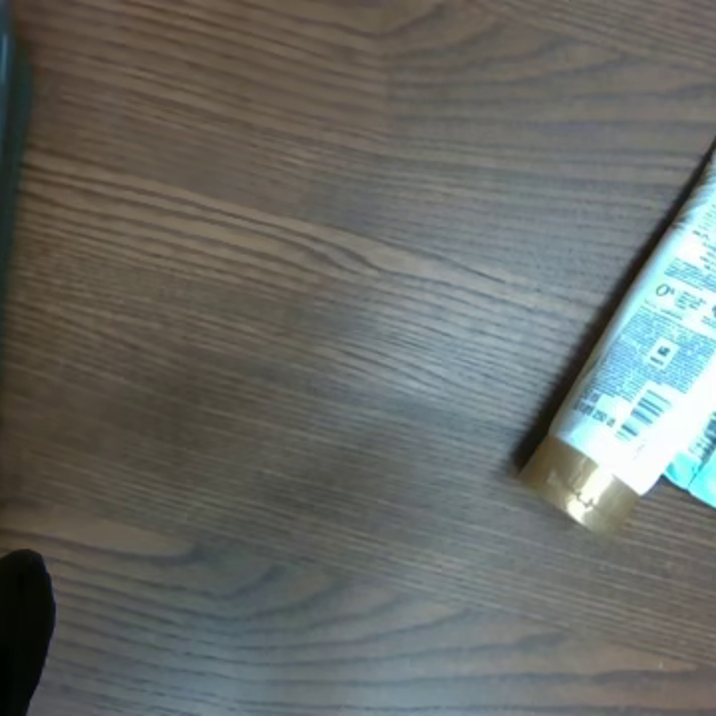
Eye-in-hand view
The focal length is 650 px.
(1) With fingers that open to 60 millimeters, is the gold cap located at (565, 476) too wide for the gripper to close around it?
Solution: Nope
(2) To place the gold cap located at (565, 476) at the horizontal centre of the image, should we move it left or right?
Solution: Left
